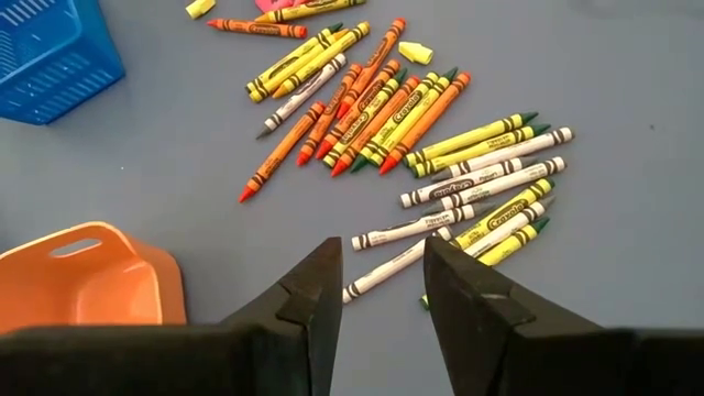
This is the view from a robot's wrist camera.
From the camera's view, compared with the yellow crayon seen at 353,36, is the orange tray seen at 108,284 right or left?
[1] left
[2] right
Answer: 1
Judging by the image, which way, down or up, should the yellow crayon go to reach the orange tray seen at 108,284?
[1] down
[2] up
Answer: 1
